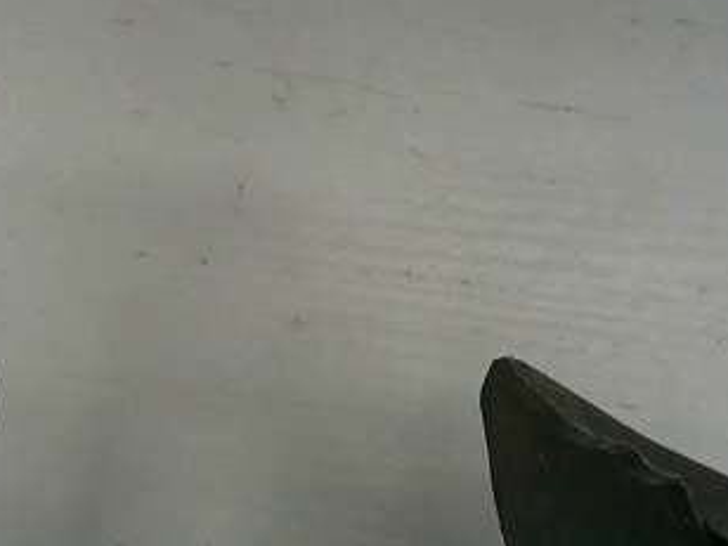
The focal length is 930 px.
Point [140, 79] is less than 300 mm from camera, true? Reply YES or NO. YES
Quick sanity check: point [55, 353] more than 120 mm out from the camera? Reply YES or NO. YES
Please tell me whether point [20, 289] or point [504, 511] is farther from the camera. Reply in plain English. point [20, 289]
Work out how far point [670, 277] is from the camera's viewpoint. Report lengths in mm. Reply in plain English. Its depth is about 187 mm.
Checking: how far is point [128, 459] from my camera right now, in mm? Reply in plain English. Roughly 190 mm from the viewpoint.
